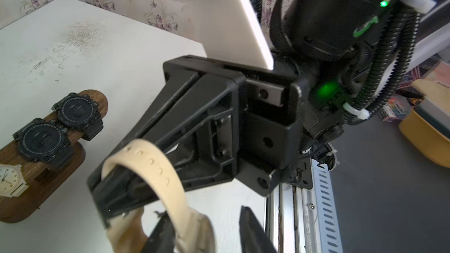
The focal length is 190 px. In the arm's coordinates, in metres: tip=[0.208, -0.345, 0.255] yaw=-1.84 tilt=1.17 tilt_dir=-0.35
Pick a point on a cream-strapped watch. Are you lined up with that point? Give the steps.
Cream-strapped watch: at (140, 156)
Going straight down, the gripper lands at: (209, 216)
Gap right in the picture ~ -0.034 m
Gap up in the picture ~ 0.014 m
Picture right, in the arm's axes = (cos(yaw), sin(yaw)) = (cos(-1.84), sin(-1.84)) = (-0.266, -0.964)
Picture up, in the arm's axes = (-sin(yaw), cos(yaw)) = (0.964, -0.266)
Move = gap right * picture right + gap up * picture up = -0.034 * (-0.266, -0.964) + 0.014 * (0.964, -0.266) = (0.023, 0.029) m
Goal = tip + move = (0.208, -0.345) + (0.023, 0.029) = (0.231, -0.316) m
Distance to move = sqrt(0.023**2 + 0.029**2) = 0.037 m
Lined up (within 0.02 m)? 0.037 >= 0.02, so no
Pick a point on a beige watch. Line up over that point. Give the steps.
Beige watch: at (1, 178)
Going straight down, the gripper lands at: (209, 216)
Gap right in the picture ~ -0.217 m
Gap up in the picture ~ 0.061 m
Picture right, in the arm's axes = (cos(yaw), sin(yaw)) = (cos(-1.84), sin(-1.84)) = (-0.266, -0.964)
Picture up, in the arm's axes = (-sin(yaw), cos(yaw)) = (0.964, -0.266)
Move = gap right * picture right + gap up * picture up = -0.217 * (-0.266, -0.964) + 0.061 * (0.964, -0.266) = (0.117, 0.193) m
Goal = tip + move = (0.208, -0.345) + (0.117, 0.193) = (0.325, -0.152) m
Distance to move = sqrt(0.117**2 + 0.193**2) = 0.226 m
Lined up already (within 0.02 m)? 0.226 >= 0.02, so no
